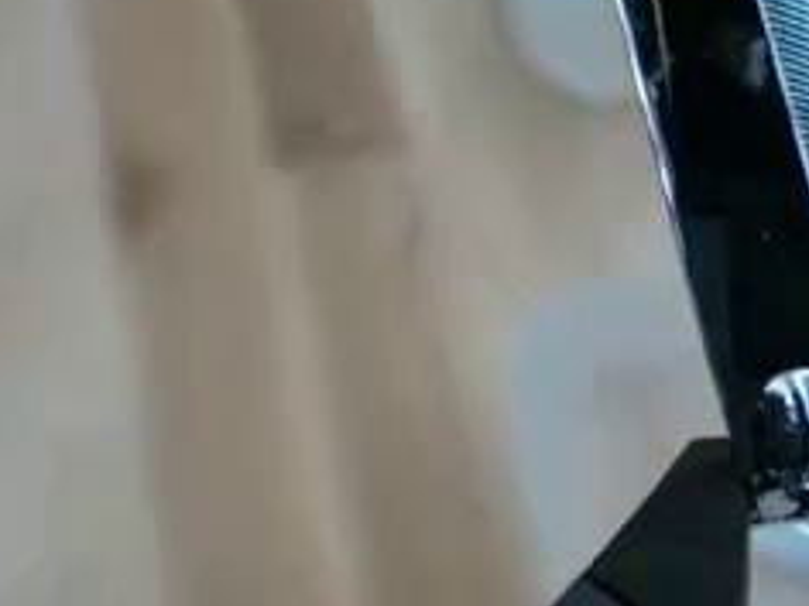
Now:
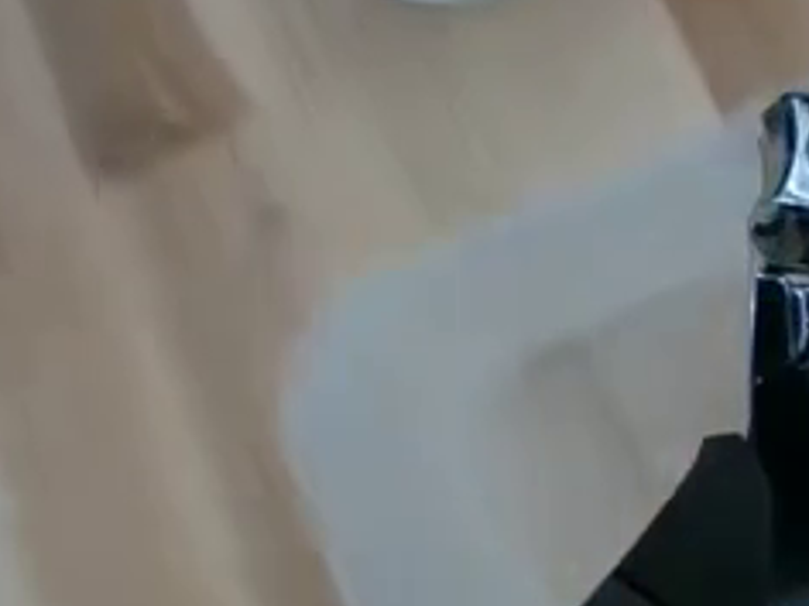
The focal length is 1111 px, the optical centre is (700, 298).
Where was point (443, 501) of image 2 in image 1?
[518, 473]
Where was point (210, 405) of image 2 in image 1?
[340, 364]
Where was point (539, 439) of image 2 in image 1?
[602, 440]
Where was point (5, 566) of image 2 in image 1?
[133, 460]
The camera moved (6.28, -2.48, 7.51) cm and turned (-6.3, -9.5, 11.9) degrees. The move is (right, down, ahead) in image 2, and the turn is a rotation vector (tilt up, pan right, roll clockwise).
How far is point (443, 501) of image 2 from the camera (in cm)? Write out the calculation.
Match in image 1: (518, 473)
Lens distortion: small
With the camera's turn undone = (518, 473) rotated by (6.3, 9.5, -11.9) degrees = (730, 363)
Shift in x = 730 − 443 = 287 px
Pixels from centre = 730 − 700 = 30 px
Depth = (focal length × move right − pixels from centre × move ahead) ÷ shift = (1111 × 6.28 − 30 × 7.51) ÷ 287 = (6977.08 − 225.3) ÷ 287 = 6751.78 ÷ 287 = 23.5 cm
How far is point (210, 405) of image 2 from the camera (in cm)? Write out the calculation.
Match in image 1: (340, 364)
Lens distortion: small
With the camera's turn undone = (340, 364) rotated by (6.3, 9.5, -11.9) degrees = (543, 293)
Shift in x = 543 − 210 = 333 px
Pixels from centre = 543 − 700 = -157 px
Depth = (focal length × move right − pixels from centre × move ahead) ÷ shift = (1111 × 6.28 − (-157) × 7.51) ÷ 333 = (6977.08 − (-1179.07)) ÷ 333 = 8156.15 ÷ 333 = 24.5 cm
